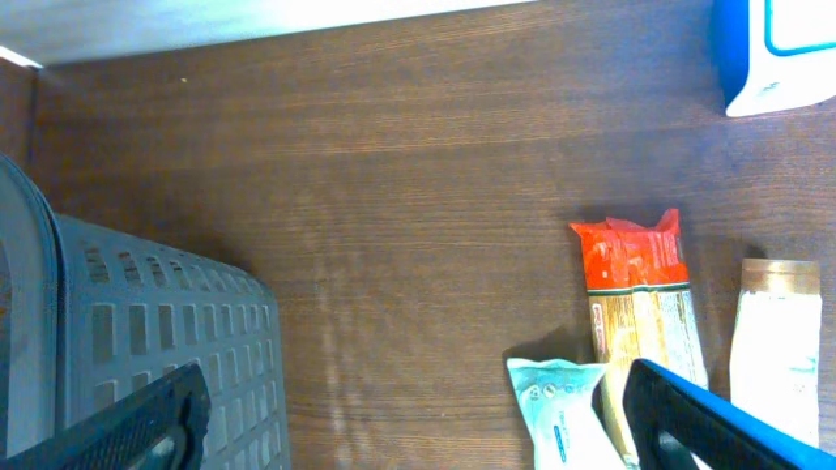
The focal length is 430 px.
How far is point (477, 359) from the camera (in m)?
0.402
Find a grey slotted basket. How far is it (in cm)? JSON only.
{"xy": [166, 308], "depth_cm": 26.1}
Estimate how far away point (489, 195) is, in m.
0.421
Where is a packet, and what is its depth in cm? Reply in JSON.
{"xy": [634, 261], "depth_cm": 35.0}
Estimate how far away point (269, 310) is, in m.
0.424
